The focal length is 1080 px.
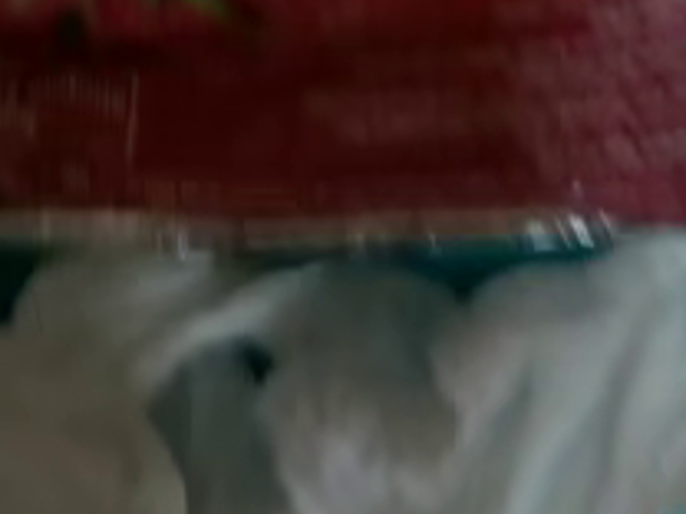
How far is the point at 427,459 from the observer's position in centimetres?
9.8

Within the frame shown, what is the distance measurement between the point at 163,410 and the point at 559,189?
0.045 m

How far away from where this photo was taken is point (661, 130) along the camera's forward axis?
0.263ft

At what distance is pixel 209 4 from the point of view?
0.278ft

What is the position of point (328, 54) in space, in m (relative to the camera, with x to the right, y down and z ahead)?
(-0.001, -0.015, 0.084)

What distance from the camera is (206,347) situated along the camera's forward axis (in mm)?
104

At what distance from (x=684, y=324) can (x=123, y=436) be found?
53 millimetres

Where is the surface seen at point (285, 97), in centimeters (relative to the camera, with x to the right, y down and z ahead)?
(-0.4, -1.2, 8.4)

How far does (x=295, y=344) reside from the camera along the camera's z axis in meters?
0.101

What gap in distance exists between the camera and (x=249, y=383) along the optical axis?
105 millimetres

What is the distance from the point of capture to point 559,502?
0.321 ft

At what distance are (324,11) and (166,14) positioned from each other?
0.012m

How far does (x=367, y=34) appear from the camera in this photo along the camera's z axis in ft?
0.277

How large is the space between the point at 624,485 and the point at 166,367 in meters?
0.045

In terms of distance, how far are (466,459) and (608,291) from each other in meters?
0.020

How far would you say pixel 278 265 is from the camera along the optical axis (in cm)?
10.1

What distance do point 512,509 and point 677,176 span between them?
0.036 metres

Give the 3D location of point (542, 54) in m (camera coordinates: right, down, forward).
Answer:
(0.015, -0.015, 0.082)
